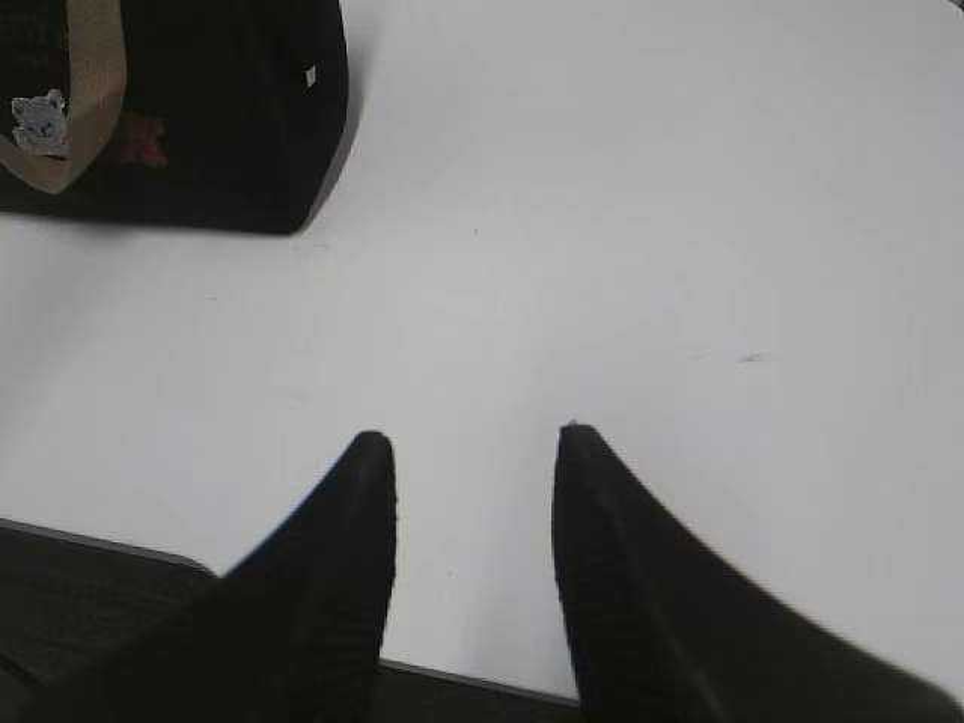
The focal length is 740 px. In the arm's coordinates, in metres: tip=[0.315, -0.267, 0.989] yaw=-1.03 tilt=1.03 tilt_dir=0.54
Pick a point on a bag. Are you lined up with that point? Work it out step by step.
Bag: pixel (213, 122)
Going straight down, the gripper lands at: (471, 685)
Gap right in the image ≈ -0.130 m
Gap up in the image ≈ 0.259 m
Image right, in the arm's axes = (cos(yaw), sin(yaw)) = (cos(-1.03), sin(-1.03)) = (0.515, -0.857)
Image up, in the arm's axes = (-sin(yaw), cos(yaw)) = (0.857, 0.515)
Move = gap right × image right + gap up × image up = -0.130 × (0.515, -0.857) + 0.259 × (0.857, 0.515) = (0.155, 0.245) m
Goal = tip + move = (0.315, -0.267) + (0.155, 0.245) = (0.470, -0.022) m
Distance to move = √(0.155² + 0.245²) = 0.290 m
Lined up (within 0.02 m)? 0.290 ≥ 0.02, so no
